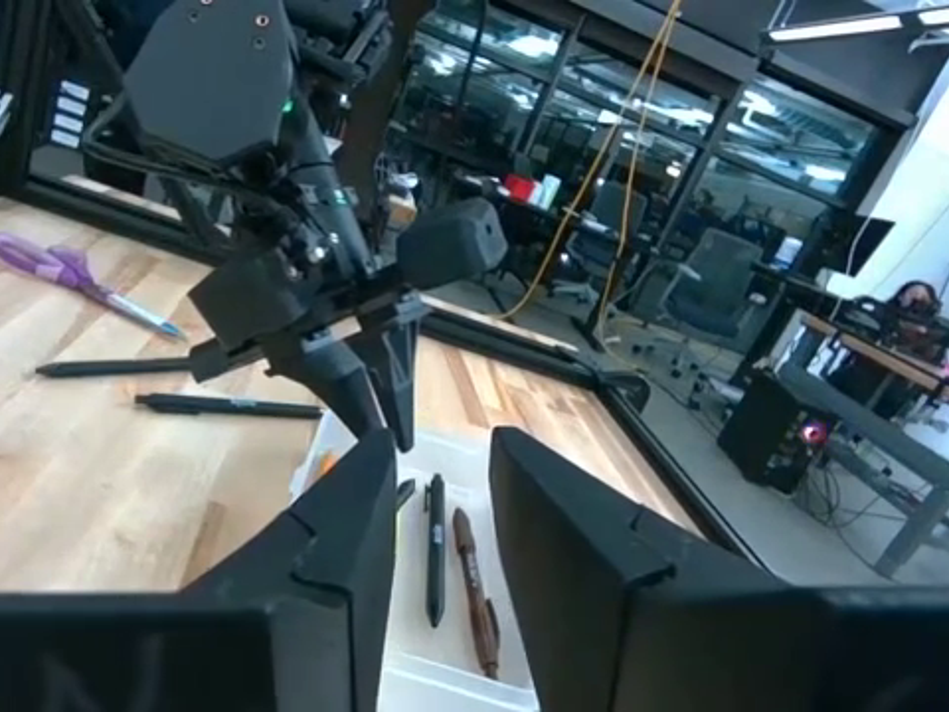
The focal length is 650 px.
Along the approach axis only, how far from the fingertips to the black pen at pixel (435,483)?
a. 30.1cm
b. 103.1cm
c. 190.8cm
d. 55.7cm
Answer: a
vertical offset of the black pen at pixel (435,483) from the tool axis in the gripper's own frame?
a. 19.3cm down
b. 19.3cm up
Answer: a
